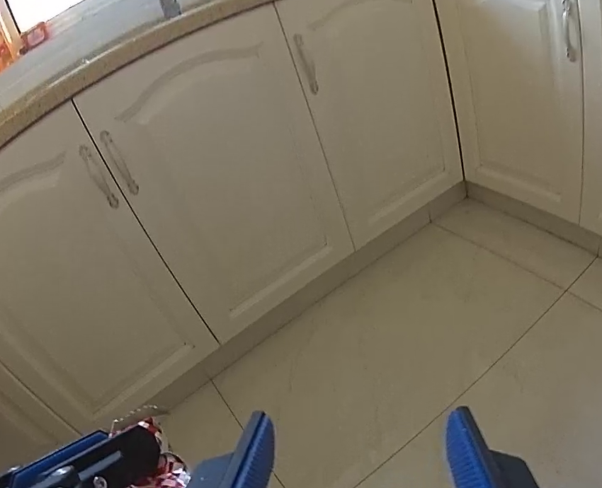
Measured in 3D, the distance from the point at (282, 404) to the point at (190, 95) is 67 centimeters.
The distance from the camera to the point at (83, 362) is 84 centimeters.
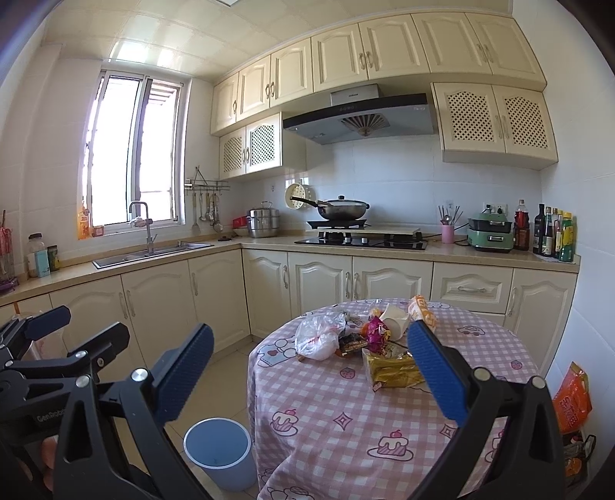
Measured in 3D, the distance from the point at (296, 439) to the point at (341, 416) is 7 centimeters.
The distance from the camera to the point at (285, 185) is 196 centimeters.
